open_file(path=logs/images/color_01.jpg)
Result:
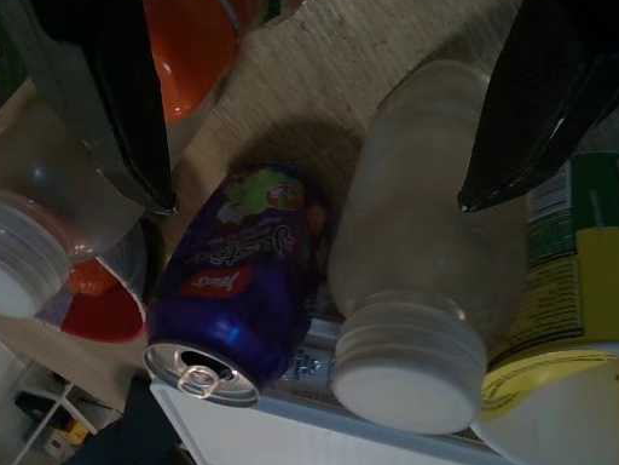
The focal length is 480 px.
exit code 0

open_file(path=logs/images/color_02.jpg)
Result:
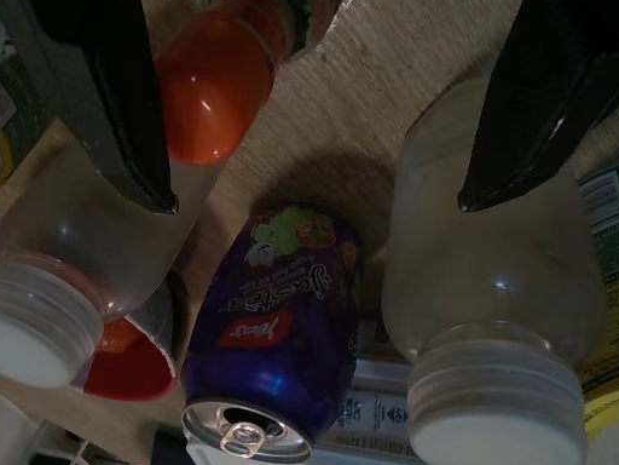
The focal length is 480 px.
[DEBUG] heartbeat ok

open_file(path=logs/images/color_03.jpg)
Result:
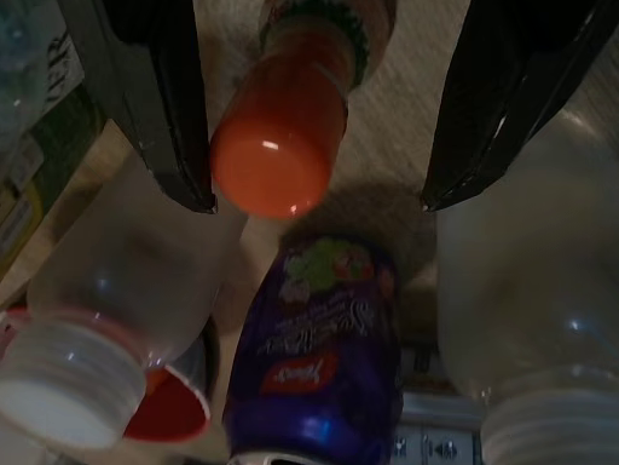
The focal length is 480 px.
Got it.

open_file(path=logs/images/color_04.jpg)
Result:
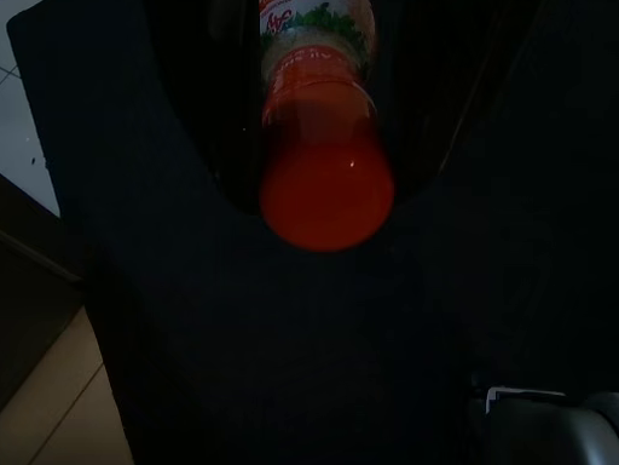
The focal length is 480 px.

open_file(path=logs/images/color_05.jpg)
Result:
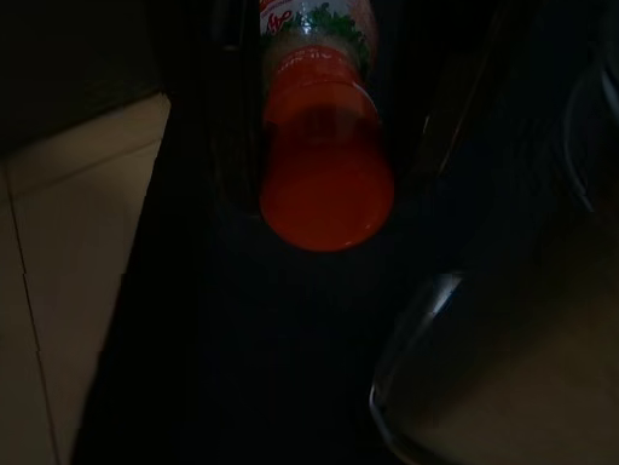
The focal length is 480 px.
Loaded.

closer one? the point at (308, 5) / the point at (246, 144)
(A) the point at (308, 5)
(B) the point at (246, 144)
(B) the point at (246, 144)
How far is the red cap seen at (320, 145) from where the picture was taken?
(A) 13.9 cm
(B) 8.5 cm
(B) 8.5 cm
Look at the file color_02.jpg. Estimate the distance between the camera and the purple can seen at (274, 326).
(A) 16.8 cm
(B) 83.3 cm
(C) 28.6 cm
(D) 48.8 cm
(A) 16.8 cm
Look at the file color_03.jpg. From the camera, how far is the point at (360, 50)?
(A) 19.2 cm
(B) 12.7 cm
(B) 12.7 cm
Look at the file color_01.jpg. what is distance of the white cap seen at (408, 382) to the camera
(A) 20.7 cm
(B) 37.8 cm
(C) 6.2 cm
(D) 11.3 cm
(D) 11.3 cm
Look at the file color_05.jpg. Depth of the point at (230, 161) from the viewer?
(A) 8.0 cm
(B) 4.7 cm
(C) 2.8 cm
(A) 8.0 cm
